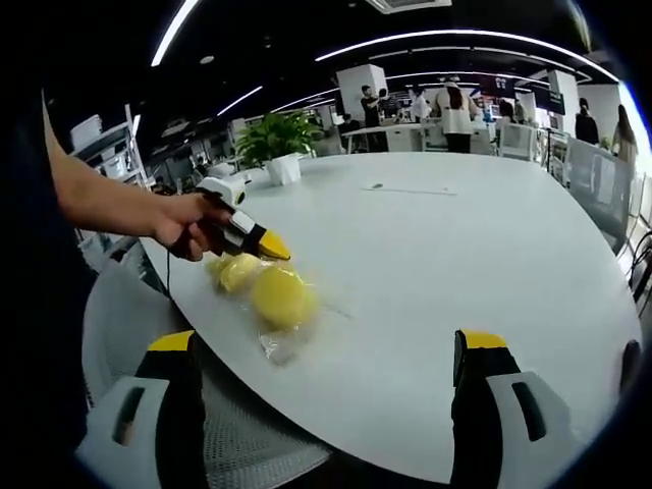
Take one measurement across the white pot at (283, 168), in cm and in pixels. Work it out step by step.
True span ≈ 12.8 cm
Opposite edges: (270, 174), (299, 166)
Span in pixels = √((299 − 270)² + (174 − 166)²) = 30 px
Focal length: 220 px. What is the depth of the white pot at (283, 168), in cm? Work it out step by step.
Depth = focal length × true span ÷ span in pixels = 220 × 12.8 ÷ 30 = 93.9 cm
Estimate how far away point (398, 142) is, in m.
2.83
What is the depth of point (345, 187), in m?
0.69
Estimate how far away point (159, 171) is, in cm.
456.5
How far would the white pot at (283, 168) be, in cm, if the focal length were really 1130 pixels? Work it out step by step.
Depth = focal length × true span ÷ span in pixels = 1130 × 12.8 ÷ 30 = 482.1 cm
